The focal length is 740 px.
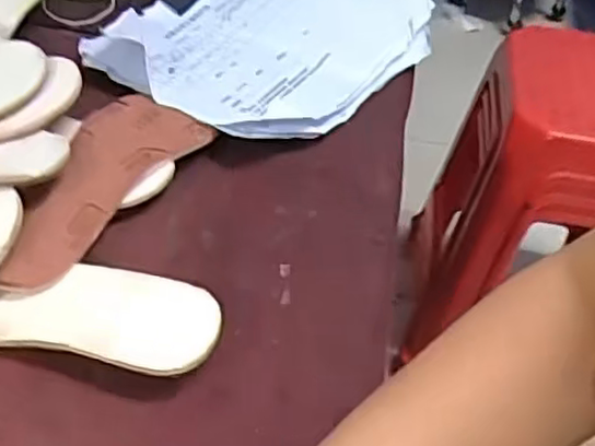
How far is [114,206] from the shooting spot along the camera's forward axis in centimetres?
48.2

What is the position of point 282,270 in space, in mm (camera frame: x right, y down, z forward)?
(-10, 31, 487)

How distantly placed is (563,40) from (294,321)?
0.708m

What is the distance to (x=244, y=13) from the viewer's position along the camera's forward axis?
675 mm

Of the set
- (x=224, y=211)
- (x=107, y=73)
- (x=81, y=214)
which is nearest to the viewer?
(x=81, y=214)

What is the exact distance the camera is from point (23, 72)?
503mm

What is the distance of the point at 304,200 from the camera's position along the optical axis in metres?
0.531

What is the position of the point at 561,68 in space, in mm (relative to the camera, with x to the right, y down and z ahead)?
(337, -198, 945)

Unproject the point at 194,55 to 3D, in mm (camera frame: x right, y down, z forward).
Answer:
(-89, -144, 622)

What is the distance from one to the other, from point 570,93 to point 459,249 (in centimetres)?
26.1

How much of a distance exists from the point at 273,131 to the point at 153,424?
237mm

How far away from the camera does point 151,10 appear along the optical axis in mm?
668

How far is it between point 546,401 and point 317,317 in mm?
180

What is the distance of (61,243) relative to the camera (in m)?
0.448

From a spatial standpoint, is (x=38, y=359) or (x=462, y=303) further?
(x=462, y=303)

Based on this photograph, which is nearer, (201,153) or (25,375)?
(25,375)

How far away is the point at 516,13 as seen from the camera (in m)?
2.014

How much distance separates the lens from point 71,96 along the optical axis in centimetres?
49.8

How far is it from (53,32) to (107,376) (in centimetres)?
36.5

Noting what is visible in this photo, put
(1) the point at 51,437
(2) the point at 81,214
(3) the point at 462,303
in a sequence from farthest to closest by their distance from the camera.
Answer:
(3) the point at 462,303
(2) the point at 81,214
(1) the point at 51,437

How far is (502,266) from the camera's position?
103.8 centimetres

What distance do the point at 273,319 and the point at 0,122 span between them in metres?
0.221

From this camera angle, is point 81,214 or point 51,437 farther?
point 81,214
